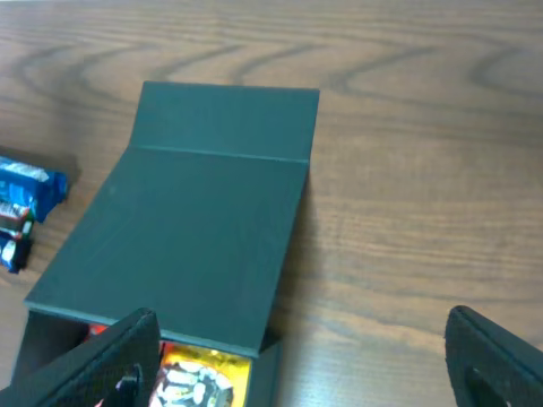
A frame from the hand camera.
Looking through the camera, point (442, 283) is about 30.7 centimetres away.
Looking through the camera, point (376, 311) is about 31.6 centimetres away.
The photo places point (165, 384) at a depth of 31.3 centimetres.
Point (312, 318) sits 32.9 centimetres from the camera.
The distance from the camera to point (403, 340) comes out to 30.6 centimetres.
The camera depth at point (511, 190) is 30.6 centimetres.
